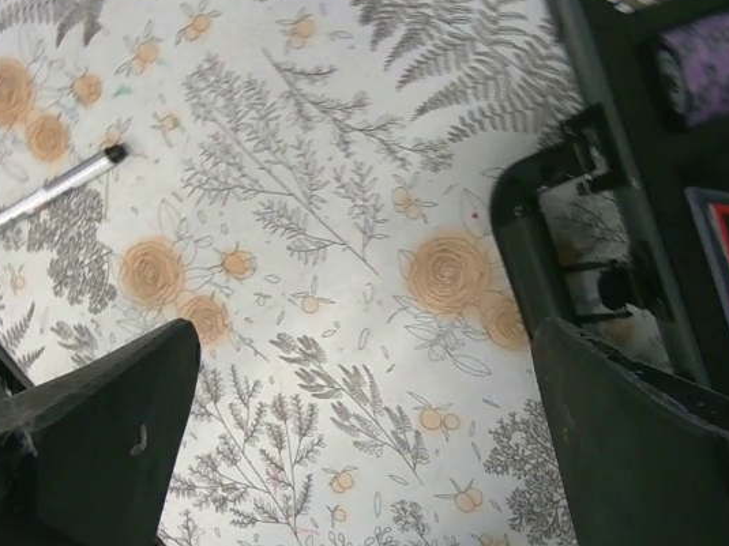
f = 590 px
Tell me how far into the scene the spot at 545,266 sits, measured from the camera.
27.5 centimeters.
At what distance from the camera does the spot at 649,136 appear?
23.5 centimeters.
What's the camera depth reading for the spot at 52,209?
35.6 centimeters.
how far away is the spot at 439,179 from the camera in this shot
30.6 centimeters.
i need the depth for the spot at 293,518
33.6 centimeters.
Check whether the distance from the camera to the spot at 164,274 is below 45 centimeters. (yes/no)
Yes.
